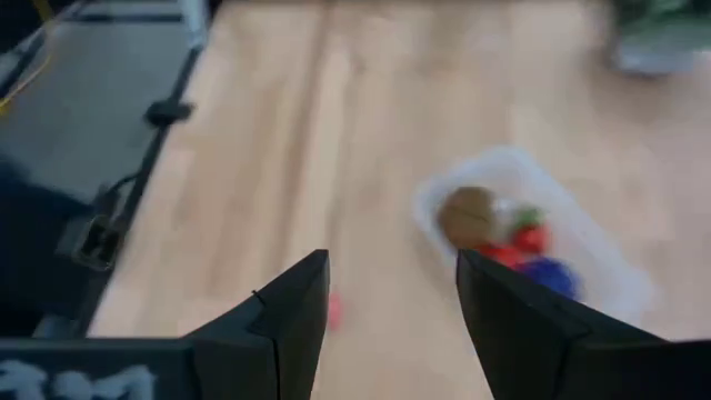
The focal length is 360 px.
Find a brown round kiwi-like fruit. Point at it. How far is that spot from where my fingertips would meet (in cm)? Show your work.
Where the fingertips would meet: pixel (391, 263), depth ≈ 10.9 cm
Brown round kiwi-like fruit: pixel (464, 216), depth ≈ 31.8 cm
Forward = object depth - fingertip depth = 31.8 - 10.9 = 20.9 cm
Right of the fingertips ≈ 8.5 cm
Down from the fingertips ≈ -0.7 cm
Distance = sqrt(forward^2 + right^2 + down^2) = sqrt(20.9^2 + 8.5^2 + (-0.7)^2) = 22.6 cm
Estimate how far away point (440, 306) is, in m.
0.33
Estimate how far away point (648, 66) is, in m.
0.41
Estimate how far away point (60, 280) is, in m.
0.38
